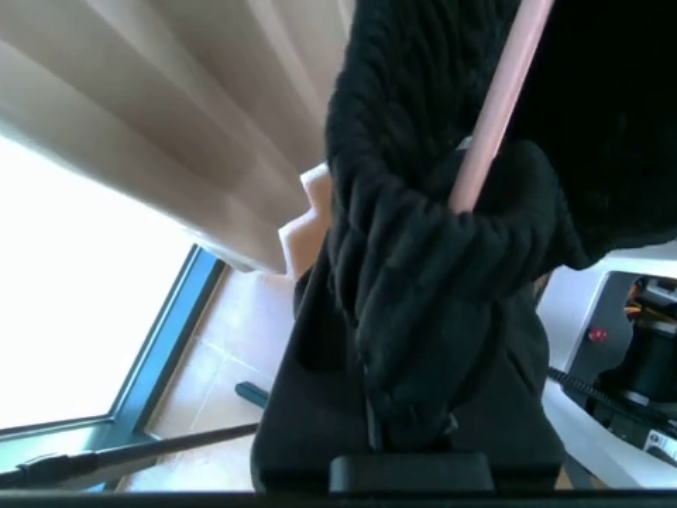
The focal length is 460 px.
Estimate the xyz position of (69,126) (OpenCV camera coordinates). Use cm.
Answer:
(-36.5, -17.4, 62.6)

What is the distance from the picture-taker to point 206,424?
128.2 centimetres

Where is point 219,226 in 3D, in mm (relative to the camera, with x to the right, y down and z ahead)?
(-253, -59, 981)

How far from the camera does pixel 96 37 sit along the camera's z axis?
60.3 cm

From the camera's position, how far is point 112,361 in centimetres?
125.0

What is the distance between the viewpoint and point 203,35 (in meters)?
0.809

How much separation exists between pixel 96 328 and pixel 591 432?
1.126m

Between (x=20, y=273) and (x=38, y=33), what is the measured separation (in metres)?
0.520

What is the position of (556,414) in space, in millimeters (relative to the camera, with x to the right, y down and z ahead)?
(421, 309, 875)

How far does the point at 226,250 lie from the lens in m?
1.023

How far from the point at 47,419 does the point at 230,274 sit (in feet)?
1.900

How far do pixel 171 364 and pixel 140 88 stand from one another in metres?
0.868

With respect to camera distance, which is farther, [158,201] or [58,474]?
[158,201]

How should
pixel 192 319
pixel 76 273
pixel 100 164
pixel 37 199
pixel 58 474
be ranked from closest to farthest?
pixel 58 474 < pixel 100 164 < pixel 37 199 < pixel 76 273 < pixel 192 319

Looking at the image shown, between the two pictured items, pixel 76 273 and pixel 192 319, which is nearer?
pixel 76 273

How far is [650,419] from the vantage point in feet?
2.791

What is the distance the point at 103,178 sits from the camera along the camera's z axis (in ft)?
2.183

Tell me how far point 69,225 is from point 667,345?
1.225 m

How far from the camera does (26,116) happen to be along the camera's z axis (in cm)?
55.7

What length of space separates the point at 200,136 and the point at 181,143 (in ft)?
0.127

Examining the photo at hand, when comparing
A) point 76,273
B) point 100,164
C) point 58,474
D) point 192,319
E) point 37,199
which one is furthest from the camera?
point 192,319

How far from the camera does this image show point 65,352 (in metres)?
1.089

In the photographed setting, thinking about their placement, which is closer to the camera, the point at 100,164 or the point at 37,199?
the point at 100,164
